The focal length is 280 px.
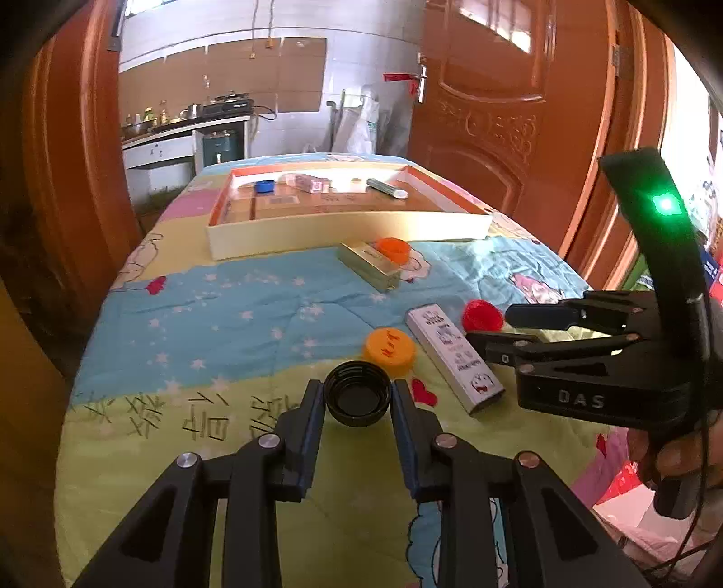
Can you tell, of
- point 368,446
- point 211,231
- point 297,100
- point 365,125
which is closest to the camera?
point 368,446

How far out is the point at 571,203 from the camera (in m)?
0.463

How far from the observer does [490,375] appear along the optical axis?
144 mm

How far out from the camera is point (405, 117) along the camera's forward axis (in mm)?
1348

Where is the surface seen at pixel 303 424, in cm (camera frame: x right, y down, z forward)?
(-1.9, 3.6, 8.7)

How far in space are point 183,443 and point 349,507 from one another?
0.083 metres

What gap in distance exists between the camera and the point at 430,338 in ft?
0.533

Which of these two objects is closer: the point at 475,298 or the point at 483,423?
the point at 483,423

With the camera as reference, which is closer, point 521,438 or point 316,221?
point 521,438

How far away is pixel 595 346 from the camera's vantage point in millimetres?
91

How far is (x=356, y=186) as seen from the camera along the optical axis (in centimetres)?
39.0

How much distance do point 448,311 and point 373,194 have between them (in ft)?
0.796

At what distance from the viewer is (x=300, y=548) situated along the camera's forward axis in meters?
0.081

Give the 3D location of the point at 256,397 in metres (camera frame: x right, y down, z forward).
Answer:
(-0.053, 0.042, 0.132)

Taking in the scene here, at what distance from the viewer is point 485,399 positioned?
133 mm

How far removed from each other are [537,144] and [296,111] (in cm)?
182.5

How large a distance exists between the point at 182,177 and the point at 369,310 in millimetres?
2042

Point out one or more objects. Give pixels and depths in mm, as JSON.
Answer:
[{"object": "red cap", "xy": [482, 315], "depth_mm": 182}, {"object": "white carton", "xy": [453, 356], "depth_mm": 153}, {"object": "black cap", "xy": [358, 400], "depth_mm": 121}, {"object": "orange cap", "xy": [390, 352], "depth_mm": 152}]
